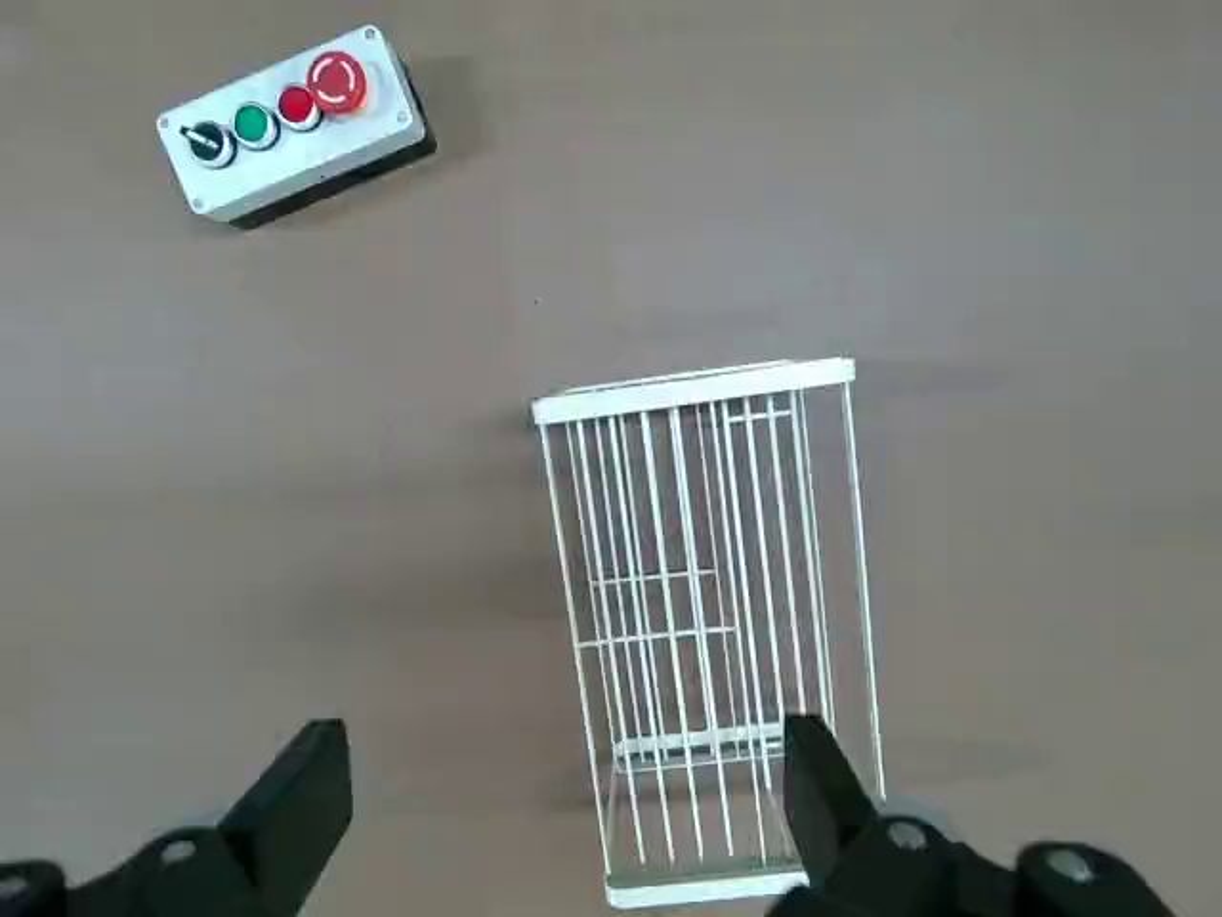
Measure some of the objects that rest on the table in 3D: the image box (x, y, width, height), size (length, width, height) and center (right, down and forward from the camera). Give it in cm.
- push button control box: [157, 25, 278, 200], [17.7, 7.9, 8.1], [-21.9, -23.0, 52.6] cm

